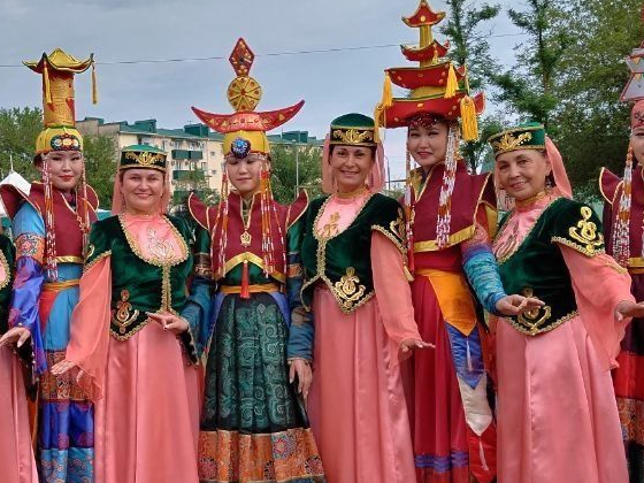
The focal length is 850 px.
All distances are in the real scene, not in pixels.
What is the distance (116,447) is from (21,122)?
36231mm

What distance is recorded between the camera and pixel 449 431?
4.30m

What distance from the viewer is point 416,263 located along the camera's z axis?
4423 mm

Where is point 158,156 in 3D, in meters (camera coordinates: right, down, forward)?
(-0.88, -0.45, 4.49)

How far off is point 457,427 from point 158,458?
1.49m

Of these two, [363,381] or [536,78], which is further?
[536,78]

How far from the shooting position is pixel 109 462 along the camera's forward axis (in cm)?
433

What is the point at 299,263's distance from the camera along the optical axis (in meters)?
4.55

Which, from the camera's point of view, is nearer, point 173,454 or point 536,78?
point 173,454

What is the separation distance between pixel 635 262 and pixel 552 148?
2.08ft

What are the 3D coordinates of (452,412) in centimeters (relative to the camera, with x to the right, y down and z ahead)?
(60, 82, 430)

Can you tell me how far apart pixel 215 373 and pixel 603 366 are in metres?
1.80

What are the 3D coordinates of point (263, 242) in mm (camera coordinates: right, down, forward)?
(-313, 5, 4485)

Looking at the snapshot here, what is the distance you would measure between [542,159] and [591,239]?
0.46 metres

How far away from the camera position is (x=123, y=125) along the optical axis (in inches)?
2401

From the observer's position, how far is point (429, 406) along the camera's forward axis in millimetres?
4348

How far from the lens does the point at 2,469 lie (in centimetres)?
406

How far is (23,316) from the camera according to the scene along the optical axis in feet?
13.5

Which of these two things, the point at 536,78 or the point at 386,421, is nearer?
the point at 386,421

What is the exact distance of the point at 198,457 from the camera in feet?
14.5

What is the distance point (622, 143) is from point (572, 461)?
77.5ft
